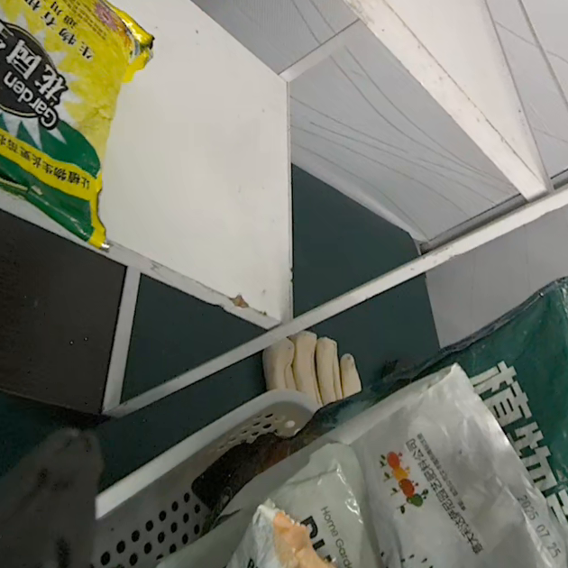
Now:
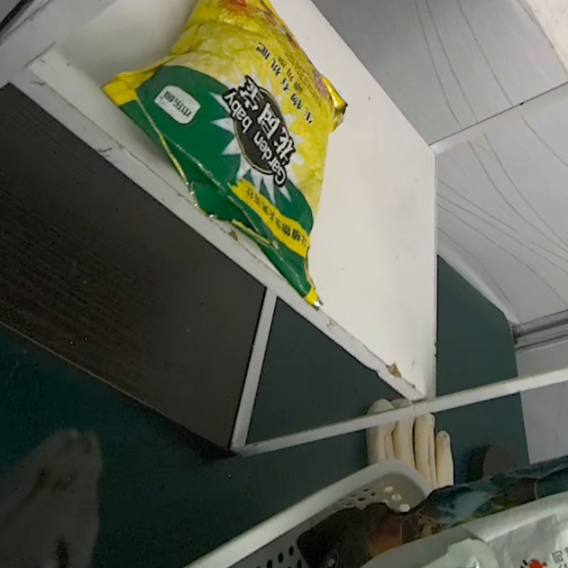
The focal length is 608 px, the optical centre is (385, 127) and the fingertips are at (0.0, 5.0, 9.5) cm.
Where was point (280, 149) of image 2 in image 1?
[45, 88]
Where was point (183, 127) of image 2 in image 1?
out of view
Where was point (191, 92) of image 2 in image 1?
out of view
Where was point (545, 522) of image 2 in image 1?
[398, 415]
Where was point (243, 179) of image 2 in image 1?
out of view
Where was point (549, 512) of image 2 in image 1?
[400, 405]
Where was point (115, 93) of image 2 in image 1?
out of view
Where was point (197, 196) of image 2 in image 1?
out of view
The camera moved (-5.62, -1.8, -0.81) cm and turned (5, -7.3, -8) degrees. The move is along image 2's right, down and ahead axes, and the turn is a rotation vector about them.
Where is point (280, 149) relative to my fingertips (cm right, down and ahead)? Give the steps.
Match in image 1: (45, 88)
Lens distortion: small
Corrected for the turn = (45, 88) rotated by (-5, 7.3, 8) degrees = (146, 103)
Shift in x = 146 - 280 = -134 px
Pixels from centre = 146 - 385 = -239 px
Depth = (focal length * move right - pixels from centre * move ahead) / shift = (608 * (-5.62) - (-239) * (-0.81)) / (-134) = (-3416.96 - 193.59) / (-134) = -3610.55 / (-134) = 26.9 cm
Right of the camera = (x - centre x) * depth / focal length = (280 - 385) * 26.9 / 608 = -4.6 cm
Down from the camera = (y - centre y) * depth / focal length = (149 - 127) * 26.9 / 608 = 1.0 cm
Offset = (right, down, depth) - fingertips = (-4.6, 1.0, 26.9) - (0.0, 5.0, 9.5) = (-4.6, -4.0, 17.4) cm
Between the fingers? no
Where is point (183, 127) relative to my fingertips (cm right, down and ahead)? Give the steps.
Match in image 1: out of view, so can't triangulate
Estimated depth ≈ 22.3 cm
Right of the camera = (x - centre x) * depth / focal length = (183 - 385) * 22.3 / 608 = -7.4 cm
Down from the camera = (y - centre y) * depth / focal length = (127 - 127) * 22.3 / 608 = 0.0 cm
Offset = (right, down, depth) - fingertips = (-7.4, 0.0, 22.3) - (0.0, 5.0, 9.5) = (-7.4, -5.0, 12.8) cm
Between the fingers? no
